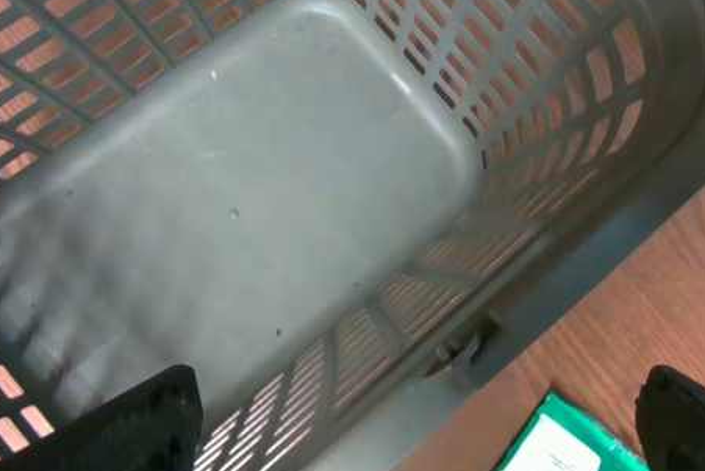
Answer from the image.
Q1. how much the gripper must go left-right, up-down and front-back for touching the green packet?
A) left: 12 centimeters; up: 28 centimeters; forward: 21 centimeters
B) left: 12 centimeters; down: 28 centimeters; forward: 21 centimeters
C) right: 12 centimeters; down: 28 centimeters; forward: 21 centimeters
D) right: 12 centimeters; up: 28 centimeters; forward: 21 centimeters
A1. C)

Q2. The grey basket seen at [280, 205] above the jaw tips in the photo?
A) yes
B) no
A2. A)

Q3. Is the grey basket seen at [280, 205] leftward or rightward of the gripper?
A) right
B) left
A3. B)

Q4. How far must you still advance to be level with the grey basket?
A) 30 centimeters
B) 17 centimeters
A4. A)

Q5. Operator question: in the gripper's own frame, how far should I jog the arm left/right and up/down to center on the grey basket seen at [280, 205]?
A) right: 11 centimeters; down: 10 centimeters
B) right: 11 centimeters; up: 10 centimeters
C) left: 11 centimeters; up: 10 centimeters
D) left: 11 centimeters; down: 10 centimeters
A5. D)

